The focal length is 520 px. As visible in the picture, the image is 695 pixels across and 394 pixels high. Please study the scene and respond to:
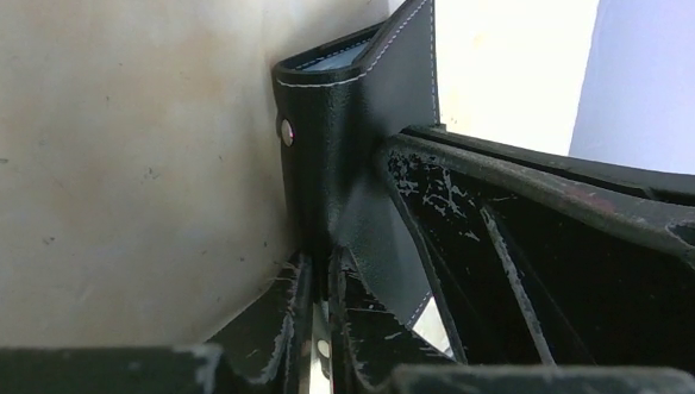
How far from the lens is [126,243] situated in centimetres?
9.9

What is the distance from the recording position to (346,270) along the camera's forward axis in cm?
12.1

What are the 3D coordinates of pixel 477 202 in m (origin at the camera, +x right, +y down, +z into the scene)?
(0.031, 0.001, 0.126)

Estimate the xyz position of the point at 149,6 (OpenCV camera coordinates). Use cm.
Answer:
(-3.6, -3.5, 9.1)

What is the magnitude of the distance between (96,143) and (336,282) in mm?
57

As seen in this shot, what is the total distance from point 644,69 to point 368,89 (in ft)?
1.698

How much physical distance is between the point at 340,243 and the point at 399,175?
0.025 metres

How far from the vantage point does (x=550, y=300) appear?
11.7cm

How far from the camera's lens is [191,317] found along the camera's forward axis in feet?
0.392

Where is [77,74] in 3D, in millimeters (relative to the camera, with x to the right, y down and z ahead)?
(-45, -20, 83)

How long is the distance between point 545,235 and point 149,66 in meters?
0.089

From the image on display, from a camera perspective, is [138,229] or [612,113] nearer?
[138,229]

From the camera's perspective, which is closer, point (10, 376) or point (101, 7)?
point (10, 376)

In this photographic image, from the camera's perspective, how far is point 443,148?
0.428ft

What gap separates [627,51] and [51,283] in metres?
0.591

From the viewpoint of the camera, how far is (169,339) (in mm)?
115

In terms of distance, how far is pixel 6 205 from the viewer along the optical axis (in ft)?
0.254

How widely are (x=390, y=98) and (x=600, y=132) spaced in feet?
1.692

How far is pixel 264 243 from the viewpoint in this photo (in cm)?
13.7

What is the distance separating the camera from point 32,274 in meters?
0.084

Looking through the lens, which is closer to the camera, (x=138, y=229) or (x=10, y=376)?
(x=10, y=376)

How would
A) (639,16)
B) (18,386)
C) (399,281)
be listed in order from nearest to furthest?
(18,386), (399,281), (639,16)

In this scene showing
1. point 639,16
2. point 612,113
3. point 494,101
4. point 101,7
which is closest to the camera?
point 101,7
